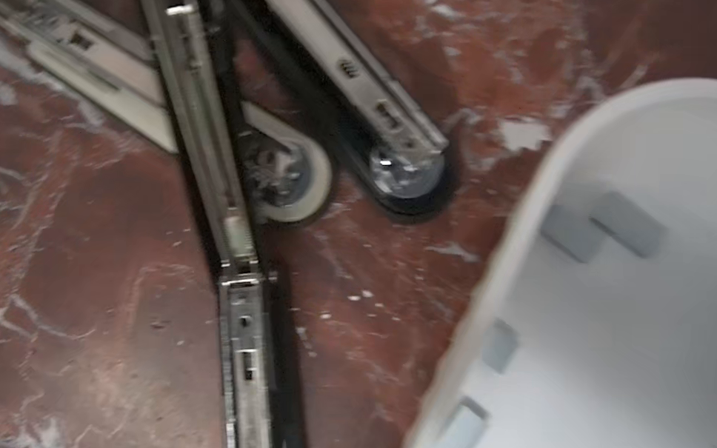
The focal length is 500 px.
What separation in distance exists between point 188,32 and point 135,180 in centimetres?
10.6

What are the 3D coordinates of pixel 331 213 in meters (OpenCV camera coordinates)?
(-0.013, -0.004, 0.224)

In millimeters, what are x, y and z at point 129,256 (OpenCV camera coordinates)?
(-106, 14, 221)

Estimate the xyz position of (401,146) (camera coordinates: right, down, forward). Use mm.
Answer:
(15, -28, 195)

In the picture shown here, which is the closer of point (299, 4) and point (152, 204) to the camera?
point (299, 4)

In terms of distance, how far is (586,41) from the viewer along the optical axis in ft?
0.758

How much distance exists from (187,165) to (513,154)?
0.140 m

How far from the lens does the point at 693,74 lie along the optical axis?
23.0 cm

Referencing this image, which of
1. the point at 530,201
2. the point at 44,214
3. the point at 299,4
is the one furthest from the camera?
the point at 44,214

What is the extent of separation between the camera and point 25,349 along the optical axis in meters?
0.217

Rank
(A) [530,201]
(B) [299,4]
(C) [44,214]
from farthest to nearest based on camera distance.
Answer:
(C) [44,214] > (B) [299,4] > (A) [530,201]

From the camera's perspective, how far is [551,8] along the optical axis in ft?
0.761

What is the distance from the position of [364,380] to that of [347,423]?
0.061ft

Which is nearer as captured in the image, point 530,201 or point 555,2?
point 530,201

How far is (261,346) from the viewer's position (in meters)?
0.193

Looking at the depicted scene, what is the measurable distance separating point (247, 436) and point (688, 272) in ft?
0.624

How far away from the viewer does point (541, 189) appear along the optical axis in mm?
160

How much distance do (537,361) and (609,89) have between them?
114 mm

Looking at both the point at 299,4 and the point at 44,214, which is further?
the point at 44,214

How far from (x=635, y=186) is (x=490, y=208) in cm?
6.0

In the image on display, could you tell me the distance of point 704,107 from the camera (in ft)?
0.548

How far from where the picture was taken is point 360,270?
0.222 meters

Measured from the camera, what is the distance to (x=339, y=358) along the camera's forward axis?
0.219 meters
